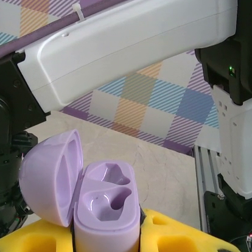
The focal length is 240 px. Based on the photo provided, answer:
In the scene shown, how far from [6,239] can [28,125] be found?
145 mm

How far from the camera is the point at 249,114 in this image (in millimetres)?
280

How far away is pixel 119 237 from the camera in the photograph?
0.062m

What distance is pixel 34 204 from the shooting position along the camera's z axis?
64mm

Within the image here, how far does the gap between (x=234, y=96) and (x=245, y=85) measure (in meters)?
0.028

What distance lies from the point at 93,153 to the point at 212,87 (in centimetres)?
35.6

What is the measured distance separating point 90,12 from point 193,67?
524 mm

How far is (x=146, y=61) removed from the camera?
0.680 feet

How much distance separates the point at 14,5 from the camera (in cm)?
68.4

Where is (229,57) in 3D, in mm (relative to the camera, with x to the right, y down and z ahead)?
(99, -66, 239)

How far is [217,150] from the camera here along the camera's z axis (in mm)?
761

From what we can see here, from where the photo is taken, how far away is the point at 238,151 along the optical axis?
1.073 feet

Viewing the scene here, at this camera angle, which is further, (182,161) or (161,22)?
(182,161)

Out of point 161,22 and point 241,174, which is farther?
point 241,174

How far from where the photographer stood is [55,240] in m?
0.063

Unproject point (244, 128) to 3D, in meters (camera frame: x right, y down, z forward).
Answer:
(0.141, 0.003, 0.295)

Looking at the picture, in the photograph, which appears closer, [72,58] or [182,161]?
[72,58]
